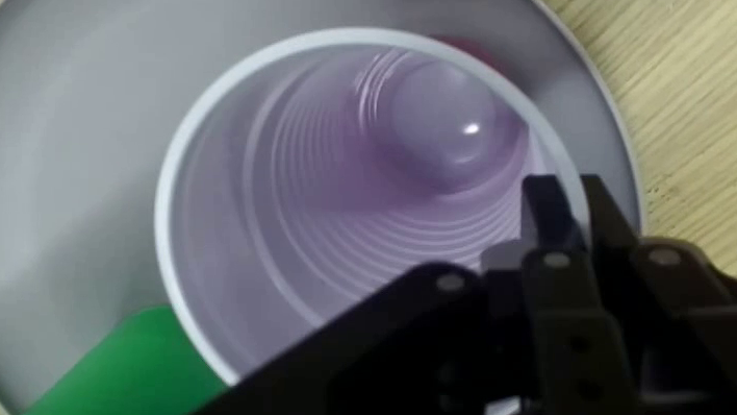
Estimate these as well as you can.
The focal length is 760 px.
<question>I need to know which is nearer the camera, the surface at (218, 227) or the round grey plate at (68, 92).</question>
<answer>the surface at (218, 227)</answer>
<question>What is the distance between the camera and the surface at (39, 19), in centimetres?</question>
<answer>roughly 26.9 centimetres</answer>
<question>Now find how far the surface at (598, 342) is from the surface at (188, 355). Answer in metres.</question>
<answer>roughly 0.195 metres</answer>
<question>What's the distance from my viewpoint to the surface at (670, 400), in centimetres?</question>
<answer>roughly 9.6 centimetres</answer>
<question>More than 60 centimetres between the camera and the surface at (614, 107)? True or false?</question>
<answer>false</answer>
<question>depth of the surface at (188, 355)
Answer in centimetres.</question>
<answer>roughly 26.8 centimetres</answer>
